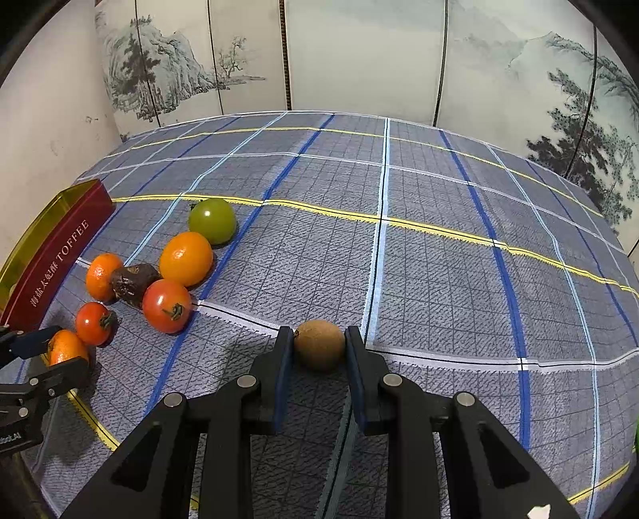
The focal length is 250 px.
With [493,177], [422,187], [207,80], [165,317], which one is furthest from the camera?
[207,80]

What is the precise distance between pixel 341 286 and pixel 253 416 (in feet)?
0.324

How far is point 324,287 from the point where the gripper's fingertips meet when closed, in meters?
0.034

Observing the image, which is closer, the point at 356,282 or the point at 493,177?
the point at 356,282

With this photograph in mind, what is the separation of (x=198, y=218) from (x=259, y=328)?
3.52 inches

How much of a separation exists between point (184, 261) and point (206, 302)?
2.9cm

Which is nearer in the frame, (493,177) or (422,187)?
(422,187)

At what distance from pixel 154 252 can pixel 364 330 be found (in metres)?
0.180

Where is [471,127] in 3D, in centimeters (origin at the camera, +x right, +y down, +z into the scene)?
(48.7, -45.3, 56.5)

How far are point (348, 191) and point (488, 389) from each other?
196mm

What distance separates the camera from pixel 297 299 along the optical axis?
145 millimetres

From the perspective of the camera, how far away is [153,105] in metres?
0.949

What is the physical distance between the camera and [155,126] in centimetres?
106.6

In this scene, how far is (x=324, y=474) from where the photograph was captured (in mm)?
83

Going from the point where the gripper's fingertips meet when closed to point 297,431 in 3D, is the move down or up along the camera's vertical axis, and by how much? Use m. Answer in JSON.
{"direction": "down", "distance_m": 0.039}

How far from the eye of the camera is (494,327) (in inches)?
4.91

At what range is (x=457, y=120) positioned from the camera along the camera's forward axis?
575 mm

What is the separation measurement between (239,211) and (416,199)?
0.532ft

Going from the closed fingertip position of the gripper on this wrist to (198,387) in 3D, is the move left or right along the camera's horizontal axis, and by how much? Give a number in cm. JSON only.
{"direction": "left", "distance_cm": 6.4}

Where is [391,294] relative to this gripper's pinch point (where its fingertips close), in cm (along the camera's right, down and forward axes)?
(4.5, -2.2, 1.7)

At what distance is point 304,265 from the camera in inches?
6.39

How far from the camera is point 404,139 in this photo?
1.047 feet

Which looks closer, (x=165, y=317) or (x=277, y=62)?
(x=165, y=317)

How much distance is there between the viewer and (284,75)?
2.060 ft

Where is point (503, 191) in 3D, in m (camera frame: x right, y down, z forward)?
(0.236, -0.101, 0.233)

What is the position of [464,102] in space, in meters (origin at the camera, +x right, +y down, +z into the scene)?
(0.452, -0.518, 0.518)

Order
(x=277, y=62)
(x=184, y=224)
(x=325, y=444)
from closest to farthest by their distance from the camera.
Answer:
1. (x=325, y=444)
2. (x=184, y=224)
3. (x=277, y=62)
